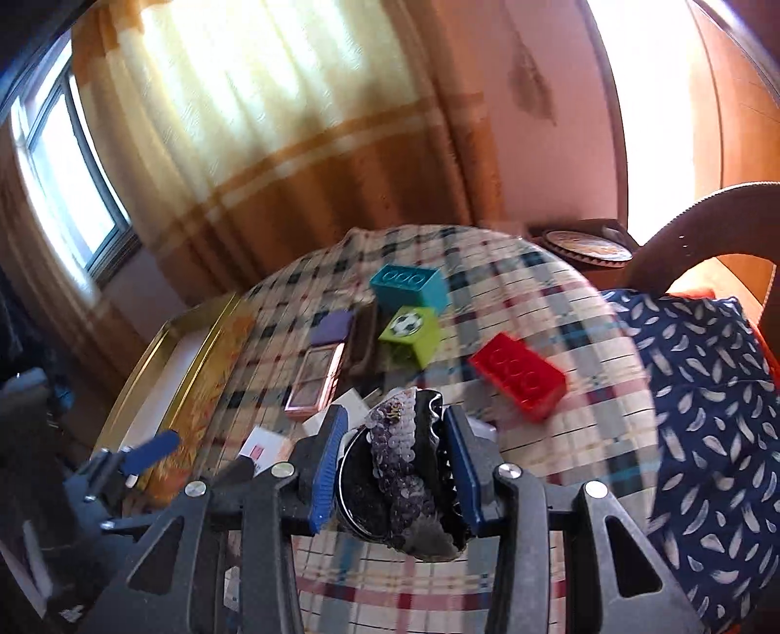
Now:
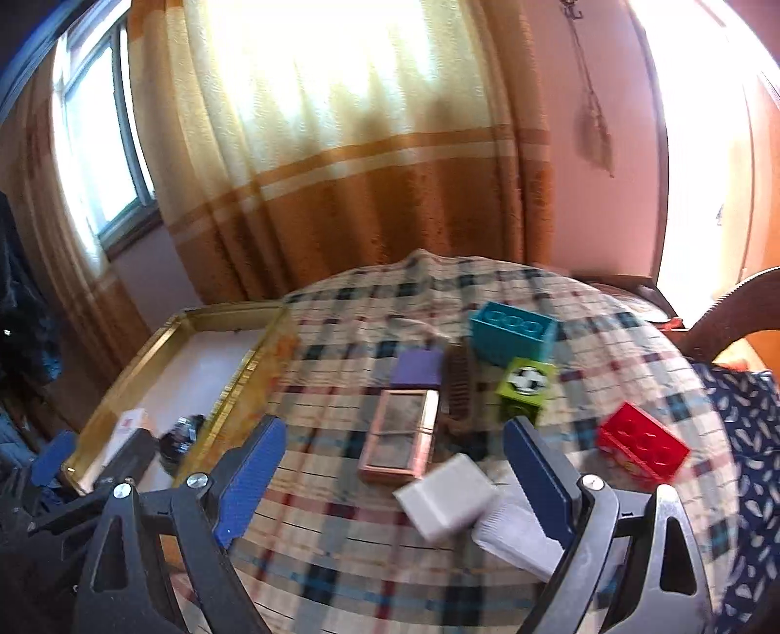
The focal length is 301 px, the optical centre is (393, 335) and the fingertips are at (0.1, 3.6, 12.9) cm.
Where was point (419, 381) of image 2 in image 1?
[330, 338]
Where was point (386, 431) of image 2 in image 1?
[304, 379]
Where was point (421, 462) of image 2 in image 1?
[324, 398]
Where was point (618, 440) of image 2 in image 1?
[489, 370]
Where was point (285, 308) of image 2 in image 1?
[240, 299]
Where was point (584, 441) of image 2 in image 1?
[467, 372]
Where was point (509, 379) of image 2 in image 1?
[391, 326]
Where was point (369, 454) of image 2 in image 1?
[291, 398]
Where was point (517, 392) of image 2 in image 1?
[395, 335]
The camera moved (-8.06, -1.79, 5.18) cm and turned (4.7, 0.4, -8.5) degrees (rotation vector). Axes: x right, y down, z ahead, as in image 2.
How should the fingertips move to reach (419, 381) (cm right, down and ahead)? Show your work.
Match in image 1: (330, 338)
Lens distortion: small
Corrected for the turn = (330, 338) rotated by (-4.7, -0.4, 8.5) degrees = (326, 353)
Shift in x = 326 − 419 = -93 px
Pixels from centre = 326 − 393 = -67 px
Depth = (focal length × move right − pixels from centre × move ahead) / shift = (301 × (-8.06) − (-67) × 5.18) / (-93) = (-2426.06 − (-347.06)) / (-93) = -2079 / (-93) = 22.4 cm
Right of the camera = (x − centre x) × depth / focal length = (419 − 393) × 22.4 / 301 = 1.9 cm
Down from the camera = (y − centre y) × depth / focal length = (381 − 335) × 22.4 / 301 = 3.4 cm
From the fingertips = (right, down, depth) − fingertips = (1.9, 3.4, 22.4) − (0.1, 3.6, 12.9) = (1.8, -0.2, 9.5) cm
Is that point where the fingertips would close? no
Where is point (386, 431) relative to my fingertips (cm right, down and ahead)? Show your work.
Match in image 1: (304, 379)
Lens distortion: small
Corrected for the turn = (304, 379) rotated by (-4.7, -0.4, 8.5) degrees = (293, 390)
Shift in x = 293 − 386 = -93 px
Pixels from centre = 293 − 393 = -100 px
Depth = (focal length × move right − pixels from centre × move ahead) / shift = (301 × (-8.06) − (-100) × 5.18) / (-93) = (-2426.06 − (-518)) / (-93) = -1908.06 / (-93) = 20.5 cm
Right of the camera ≈ -0.5 cm
Down from the camera ≈ 6.7 cm
From the fingertips = (right, down, depth) − fingertips = (-0.5, 6.7, 20.5) − (0.1, 3.6, 12.9) = (-0.6, 3.1, 7.6) cm
Is that point where the fingertips would close? no
